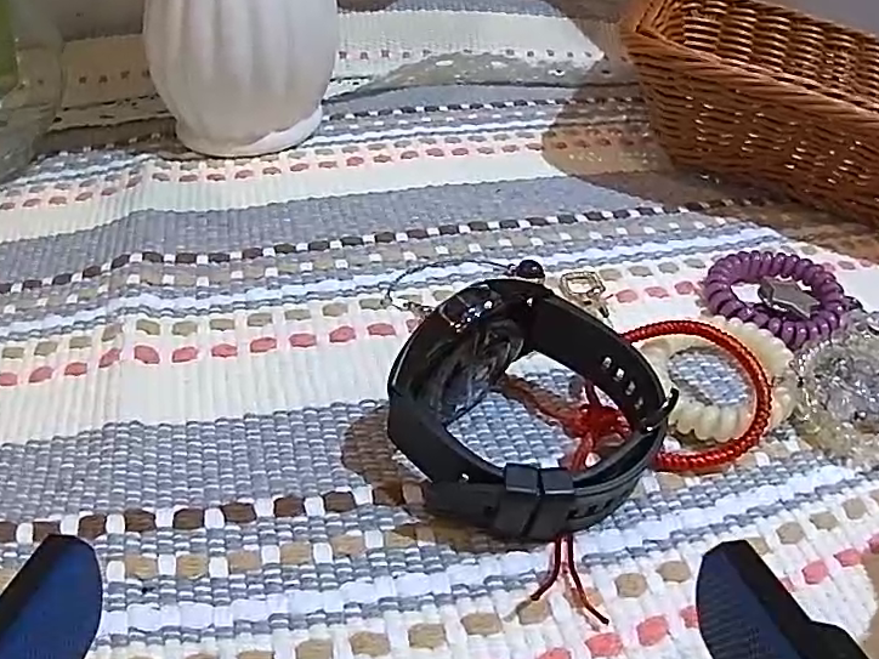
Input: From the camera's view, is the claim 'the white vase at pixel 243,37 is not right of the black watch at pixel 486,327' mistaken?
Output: No
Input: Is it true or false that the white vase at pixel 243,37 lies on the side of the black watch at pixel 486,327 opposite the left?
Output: False
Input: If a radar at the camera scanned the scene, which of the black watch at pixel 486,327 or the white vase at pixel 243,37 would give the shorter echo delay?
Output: The black watch
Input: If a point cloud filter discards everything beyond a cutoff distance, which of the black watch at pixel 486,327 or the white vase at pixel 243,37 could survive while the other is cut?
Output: The black watch
